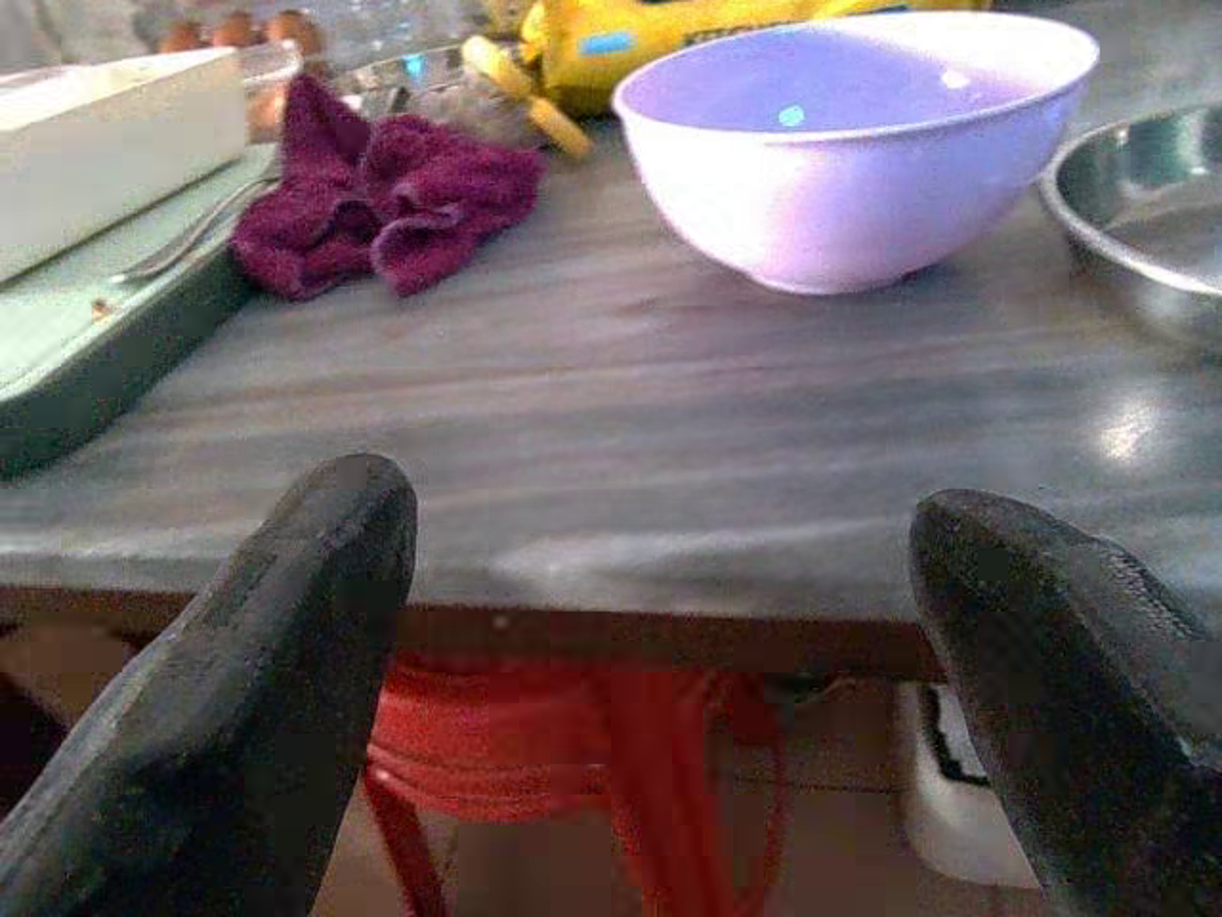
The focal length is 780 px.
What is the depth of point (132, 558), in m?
0.217
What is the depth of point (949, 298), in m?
0.245
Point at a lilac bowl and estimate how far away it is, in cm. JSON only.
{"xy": [833, 153], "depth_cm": 19.5}
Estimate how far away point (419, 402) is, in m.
0.248
